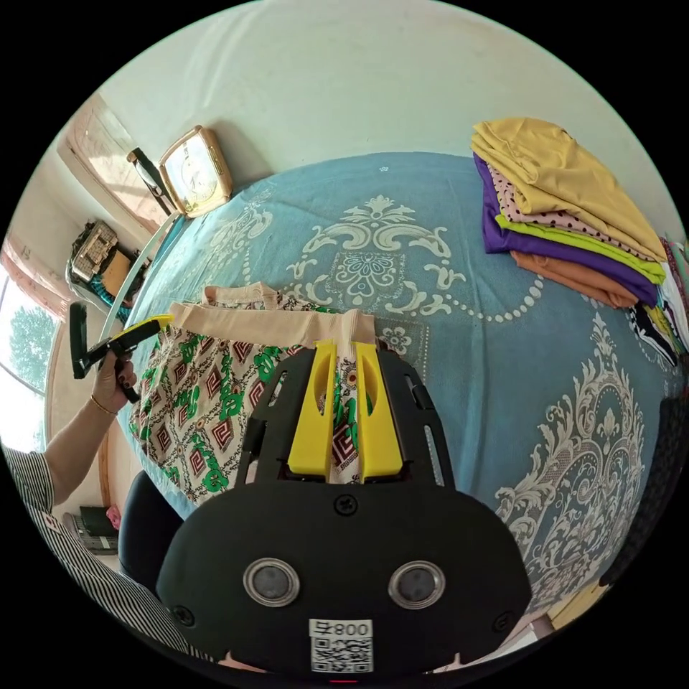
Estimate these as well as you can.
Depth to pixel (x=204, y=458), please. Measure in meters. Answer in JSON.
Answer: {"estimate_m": 0.235}
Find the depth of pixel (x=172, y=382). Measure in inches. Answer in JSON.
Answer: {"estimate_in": 11.8}
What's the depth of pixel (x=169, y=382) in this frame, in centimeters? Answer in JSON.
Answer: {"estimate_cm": 29.7}
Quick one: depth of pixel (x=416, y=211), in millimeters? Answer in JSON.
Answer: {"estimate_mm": 292}
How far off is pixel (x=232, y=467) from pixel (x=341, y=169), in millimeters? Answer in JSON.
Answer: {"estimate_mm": 691}
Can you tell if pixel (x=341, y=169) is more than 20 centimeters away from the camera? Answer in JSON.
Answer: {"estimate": true}
